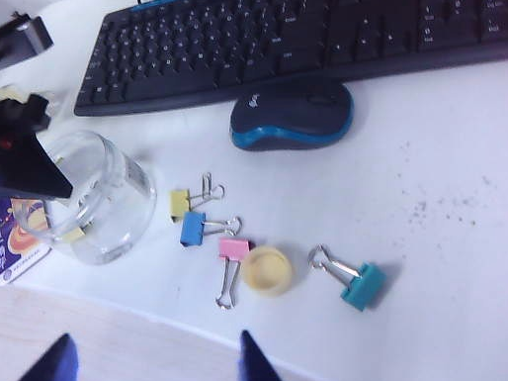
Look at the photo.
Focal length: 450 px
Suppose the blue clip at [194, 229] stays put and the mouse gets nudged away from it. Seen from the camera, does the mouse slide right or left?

right

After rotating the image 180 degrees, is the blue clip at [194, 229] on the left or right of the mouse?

right

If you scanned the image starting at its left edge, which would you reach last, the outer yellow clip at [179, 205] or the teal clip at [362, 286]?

the teal clip

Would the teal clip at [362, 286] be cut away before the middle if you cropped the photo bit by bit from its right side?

yes

